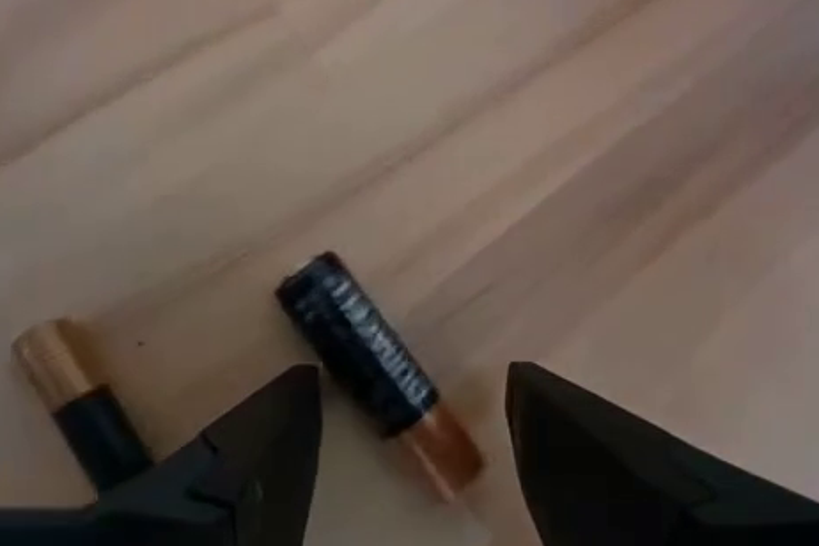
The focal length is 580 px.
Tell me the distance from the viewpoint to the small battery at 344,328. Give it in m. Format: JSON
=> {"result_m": 0.101}
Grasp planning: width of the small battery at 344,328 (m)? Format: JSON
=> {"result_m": 0.013}
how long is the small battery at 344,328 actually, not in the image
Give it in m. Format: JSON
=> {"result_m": 0.051}
